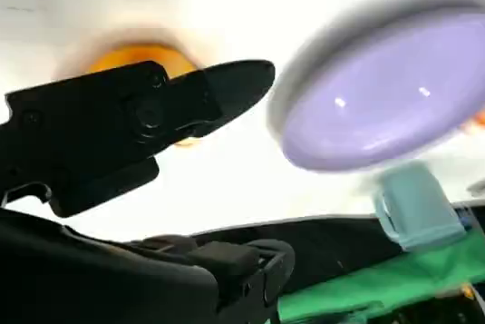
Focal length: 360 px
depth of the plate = 0.315 m
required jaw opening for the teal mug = 0.089 m
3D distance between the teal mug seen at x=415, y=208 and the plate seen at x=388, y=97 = 0.196 m
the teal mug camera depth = 0.449 m
